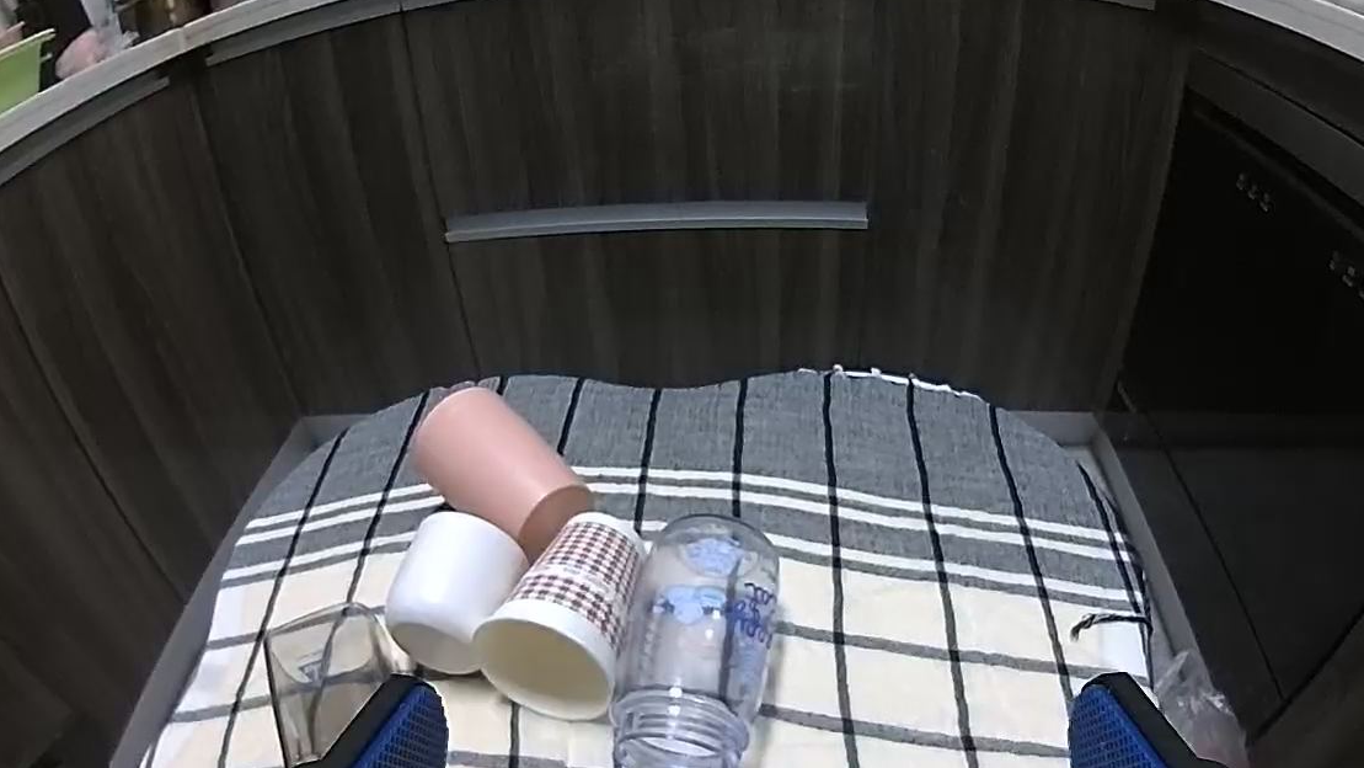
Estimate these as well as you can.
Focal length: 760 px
Prompt: With 12 o'clock as straight ahead, which is closer to the direction of the white cup at 460,565 for a viewer at the camera looking where it looks: 3 o'clock or 9 o'clock?
Response: 9 o'clock

Prompt: Sweeping a ruler's edge bottom-to-top across the picture, which object does it meet first, the pink cup at 474,448 or the plaid-patterned cup at 549,649?
Response: the plaid-patterned cup

